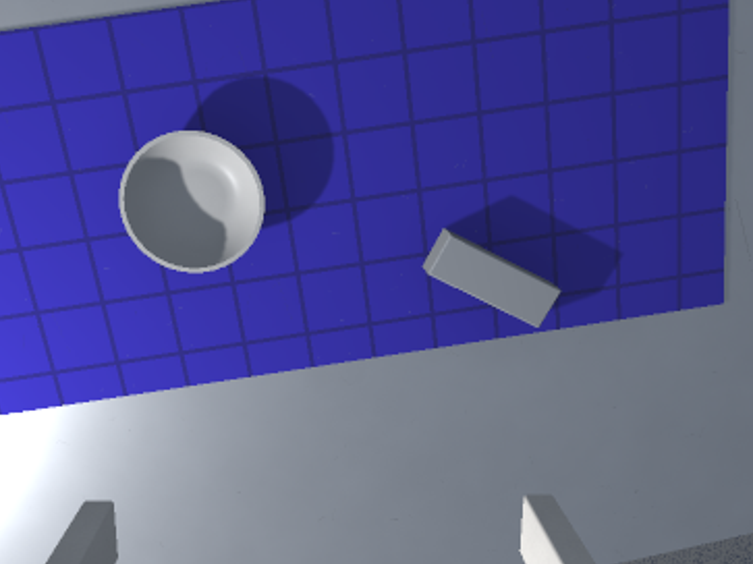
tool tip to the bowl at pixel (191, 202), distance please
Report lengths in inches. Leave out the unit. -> 12.1
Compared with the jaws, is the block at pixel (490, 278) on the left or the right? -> right
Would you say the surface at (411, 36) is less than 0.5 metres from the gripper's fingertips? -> yes
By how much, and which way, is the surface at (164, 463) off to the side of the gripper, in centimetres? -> left 11.8
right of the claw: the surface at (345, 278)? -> yes
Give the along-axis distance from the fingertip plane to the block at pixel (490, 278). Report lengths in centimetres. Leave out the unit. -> 28.2
